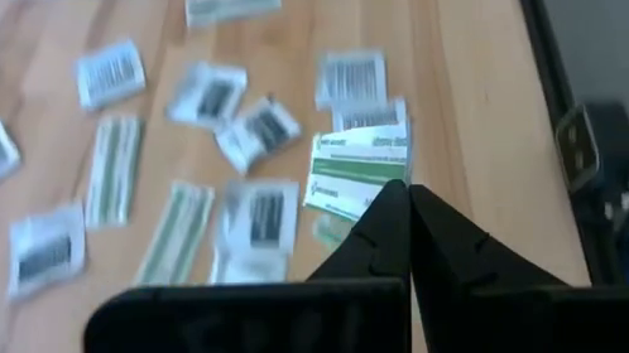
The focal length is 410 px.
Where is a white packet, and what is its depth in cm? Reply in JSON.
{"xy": [47, 237], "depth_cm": 29.4}
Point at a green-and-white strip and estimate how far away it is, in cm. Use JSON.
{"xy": [167, 262], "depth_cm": 27.8}
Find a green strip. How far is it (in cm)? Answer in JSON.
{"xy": [178, 196], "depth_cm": 30.0}
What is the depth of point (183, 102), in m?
0.339
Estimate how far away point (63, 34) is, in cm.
39.0
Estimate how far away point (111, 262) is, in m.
0.282
